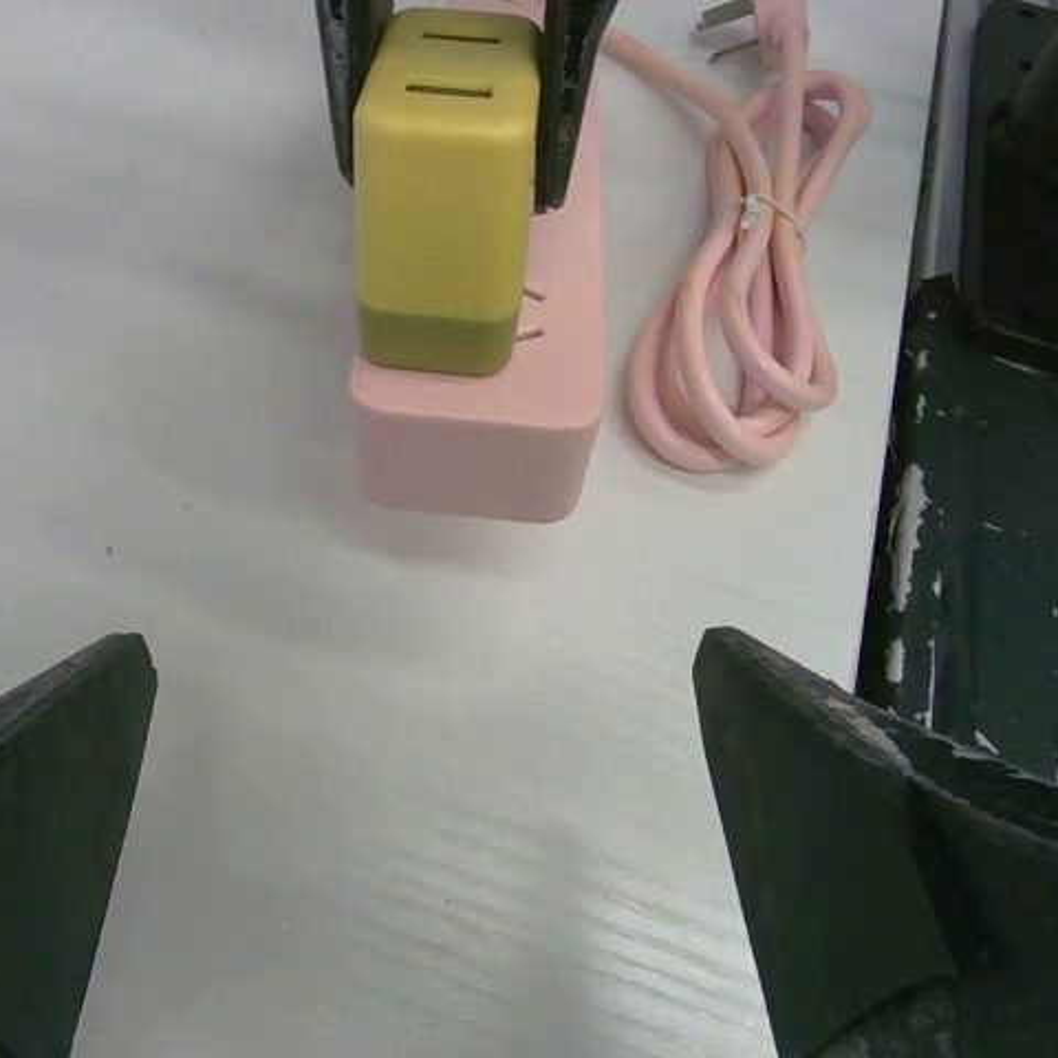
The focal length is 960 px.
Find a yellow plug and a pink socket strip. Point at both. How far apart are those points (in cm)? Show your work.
Yellow plug: pixel (446, 111), depth: about 13.1 cm
Pink socket strip: pixel (472, 441), depth: about 16.1 cm
Difference in the image plane: about 4.3 cm
Depth difference = 16.1 - 13.1 = 3.0 cm
Distance = sqrt(difference in the image plane^2 + depth difference^2) = sqrt(4.3^2 + 3.0^2) = 5.2 cm
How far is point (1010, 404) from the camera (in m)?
0.267
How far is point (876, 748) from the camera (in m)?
0.096
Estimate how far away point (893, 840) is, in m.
0.086
